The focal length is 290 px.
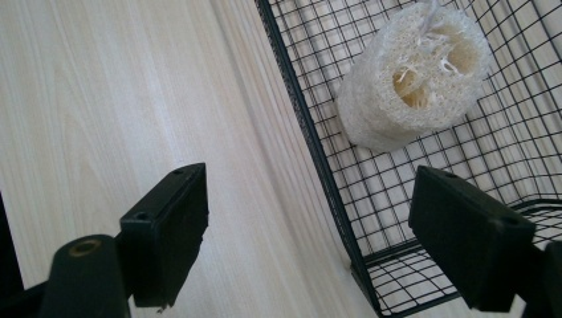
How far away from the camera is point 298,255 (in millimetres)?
213

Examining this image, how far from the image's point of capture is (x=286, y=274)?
0.697 feet

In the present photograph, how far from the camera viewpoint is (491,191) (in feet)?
0.69

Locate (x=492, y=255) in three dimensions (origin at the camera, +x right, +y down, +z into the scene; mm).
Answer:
(48, 22, 65)

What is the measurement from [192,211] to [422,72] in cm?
12.5

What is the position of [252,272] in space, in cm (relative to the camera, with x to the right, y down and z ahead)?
(-2.1, 8.4, 21.4)

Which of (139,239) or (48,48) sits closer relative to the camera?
(139,239)

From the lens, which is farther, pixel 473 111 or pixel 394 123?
pixel 473 111

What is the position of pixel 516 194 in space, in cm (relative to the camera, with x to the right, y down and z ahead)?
(17.4, 2.6, 21.1)

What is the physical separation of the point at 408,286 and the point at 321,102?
0.15m

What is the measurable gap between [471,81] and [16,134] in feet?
1.06

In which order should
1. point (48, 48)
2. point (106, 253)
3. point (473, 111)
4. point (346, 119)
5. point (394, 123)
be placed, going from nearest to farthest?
point (106, 253), point (394, 123), point (346, 119), point (473, 111), point (48, 48)

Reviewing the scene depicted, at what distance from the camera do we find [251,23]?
23.3 cm

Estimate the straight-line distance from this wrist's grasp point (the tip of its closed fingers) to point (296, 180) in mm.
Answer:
107

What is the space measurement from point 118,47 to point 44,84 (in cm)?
6.9

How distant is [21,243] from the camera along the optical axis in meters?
0.22

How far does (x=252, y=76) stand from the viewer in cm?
22.8

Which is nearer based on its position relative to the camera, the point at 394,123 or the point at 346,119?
the point at 394,123

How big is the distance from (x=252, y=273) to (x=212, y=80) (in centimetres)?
15.3

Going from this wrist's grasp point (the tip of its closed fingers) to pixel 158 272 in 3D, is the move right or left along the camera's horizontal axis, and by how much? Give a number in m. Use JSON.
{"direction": "left", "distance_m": 0.037}

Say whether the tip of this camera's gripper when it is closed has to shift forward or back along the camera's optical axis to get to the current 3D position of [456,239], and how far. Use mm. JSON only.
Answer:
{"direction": "back", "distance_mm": 35}

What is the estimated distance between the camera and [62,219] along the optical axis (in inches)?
8.82

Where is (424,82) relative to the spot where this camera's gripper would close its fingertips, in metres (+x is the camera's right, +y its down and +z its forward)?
(0.063, -0.044, 0.030)

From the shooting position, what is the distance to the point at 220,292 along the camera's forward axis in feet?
0.70

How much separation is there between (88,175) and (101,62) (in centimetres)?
9.3

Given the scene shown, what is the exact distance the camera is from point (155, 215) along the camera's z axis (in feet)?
0.21

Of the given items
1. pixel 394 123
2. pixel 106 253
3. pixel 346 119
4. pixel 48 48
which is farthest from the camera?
pixel 48 48
